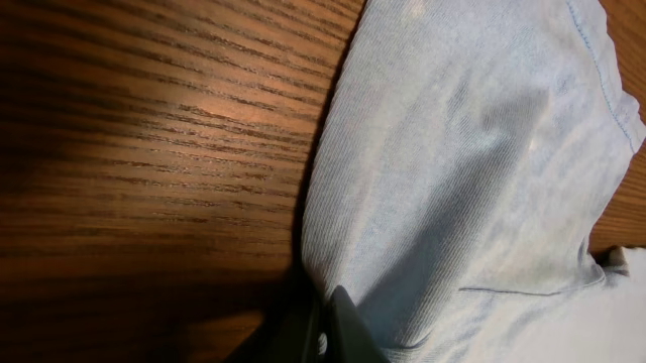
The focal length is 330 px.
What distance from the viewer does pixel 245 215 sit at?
81mm

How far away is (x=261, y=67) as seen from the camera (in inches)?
2.91

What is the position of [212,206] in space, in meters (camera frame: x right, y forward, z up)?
(-0.026, 0.076, -0.005)

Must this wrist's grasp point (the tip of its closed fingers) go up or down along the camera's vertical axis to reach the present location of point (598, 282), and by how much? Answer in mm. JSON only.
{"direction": "down", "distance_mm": 30}

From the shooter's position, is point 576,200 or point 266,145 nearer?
point 266,145

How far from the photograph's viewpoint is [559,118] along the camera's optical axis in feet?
0.46

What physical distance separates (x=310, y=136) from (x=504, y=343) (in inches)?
6.17

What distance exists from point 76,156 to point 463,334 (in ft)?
0.50

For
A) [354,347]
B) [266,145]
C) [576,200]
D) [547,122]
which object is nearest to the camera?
[354,347]

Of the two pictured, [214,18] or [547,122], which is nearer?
[214,18]

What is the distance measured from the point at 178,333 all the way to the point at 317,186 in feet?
0.16

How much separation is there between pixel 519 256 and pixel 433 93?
97 millimetres

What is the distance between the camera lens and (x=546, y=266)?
0.551 ft

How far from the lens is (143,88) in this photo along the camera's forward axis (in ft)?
0.21

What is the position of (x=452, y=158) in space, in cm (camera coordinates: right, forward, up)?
(4.4, 11.2, 0.8)

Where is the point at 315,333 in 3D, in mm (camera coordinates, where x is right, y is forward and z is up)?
(-2, 73, -34)

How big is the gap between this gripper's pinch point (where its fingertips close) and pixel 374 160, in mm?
43

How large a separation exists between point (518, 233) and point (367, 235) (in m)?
0.09

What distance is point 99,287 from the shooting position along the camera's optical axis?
68 millimetres

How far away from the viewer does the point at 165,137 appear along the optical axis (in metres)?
0.07

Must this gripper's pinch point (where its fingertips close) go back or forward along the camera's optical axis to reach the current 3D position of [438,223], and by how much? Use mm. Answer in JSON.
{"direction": "forward", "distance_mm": 18}

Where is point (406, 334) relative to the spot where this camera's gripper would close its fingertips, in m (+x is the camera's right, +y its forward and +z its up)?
(0.029, 0.016, -0.018)

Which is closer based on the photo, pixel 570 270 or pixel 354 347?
pixel 354 347

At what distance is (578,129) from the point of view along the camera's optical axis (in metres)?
0.15

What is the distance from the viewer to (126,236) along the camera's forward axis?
68 millimetres

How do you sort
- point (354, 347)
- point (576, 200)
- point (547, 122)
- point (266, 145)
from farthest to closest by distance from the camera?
point (576, 200), point (547, 122), point (266, 145), point (354, 347)

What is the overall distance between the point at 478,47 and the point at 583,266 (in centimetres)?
16.4
